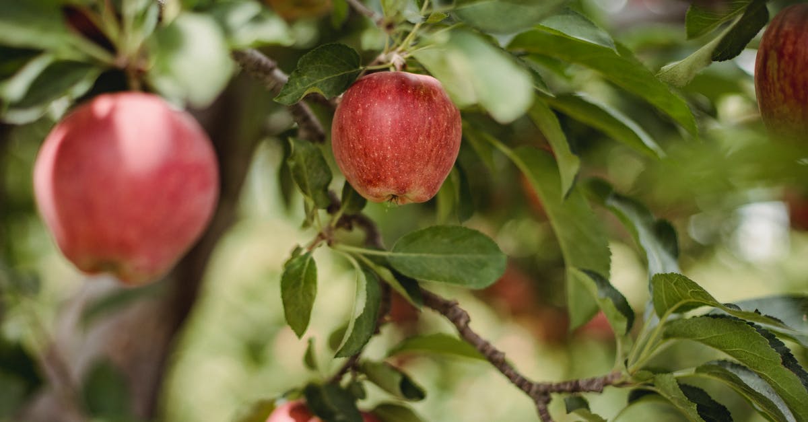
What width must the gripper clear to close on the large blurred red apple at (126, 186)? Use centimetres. 7.4 centimetres
